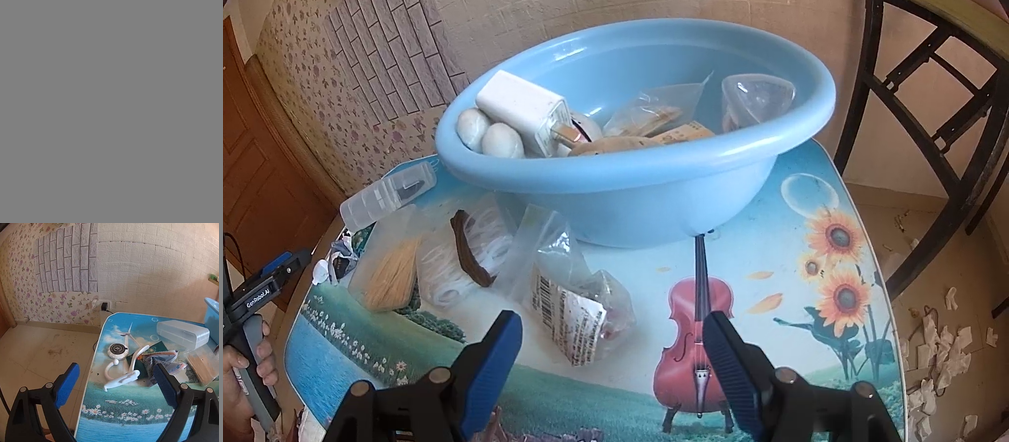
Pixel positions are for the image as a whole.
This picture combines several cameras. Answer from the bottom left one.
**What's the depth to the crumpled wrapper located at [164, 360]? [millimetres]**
131 millimetres

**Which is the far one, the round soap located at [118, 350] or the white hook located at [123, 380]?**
The round soap

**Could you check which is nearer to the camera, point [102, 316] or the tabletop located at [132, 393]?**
The tabletop located at [132, 393]

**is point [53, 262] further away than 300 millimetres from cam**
Yes

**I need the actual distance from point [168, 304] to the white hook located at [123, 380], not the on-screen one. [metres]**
0.784 metres

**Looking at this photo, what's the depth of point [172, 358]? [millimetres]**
131 millimetres

